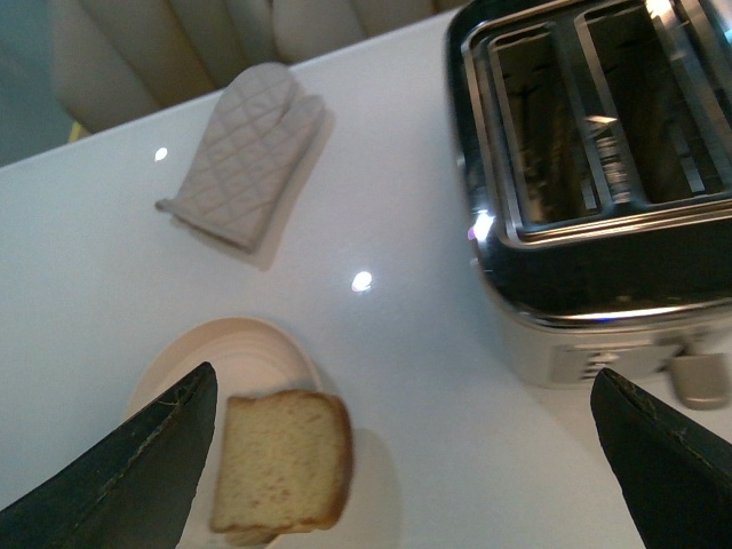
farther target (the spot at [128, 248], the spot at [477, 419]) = The spot at [128, 248].
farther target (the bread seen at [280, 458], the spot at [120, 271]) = The spot at [120, 271].
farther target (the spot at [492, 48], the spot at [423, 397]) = The spot at [423, 397].
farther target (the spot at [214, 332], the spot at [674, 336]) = The spot at [214, 332].
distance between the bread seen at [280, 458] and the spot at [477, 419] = 16.3 cm.
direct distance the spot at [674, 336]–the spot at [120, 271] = 59.1 cm.
